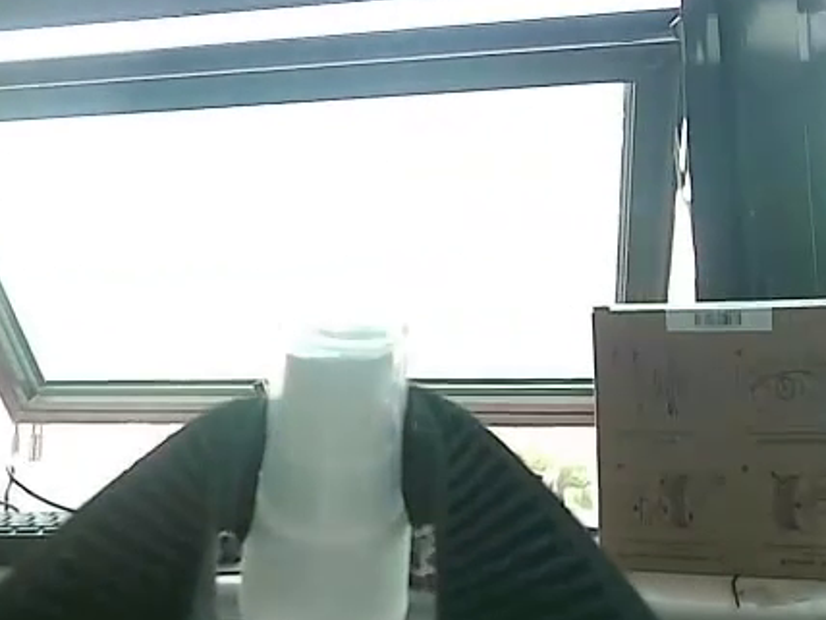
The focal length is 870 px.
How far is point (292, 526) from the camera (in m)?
0.121
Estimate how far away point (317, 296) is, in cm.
108.8
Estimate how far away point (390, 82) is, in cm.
88.3
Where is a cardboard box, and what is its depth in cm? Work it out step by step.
Position in the image: (738, 447)
Opposite edges: (736, 303), (742, 571)
Size in pixels = √((742 - 736)² + (571 - 303)²) = 268 px
Actual size ≈ 18.6 cm
Depth = focal length × actual size / size in pixels = 870 × 18.6 / 268 = 60.4 cm
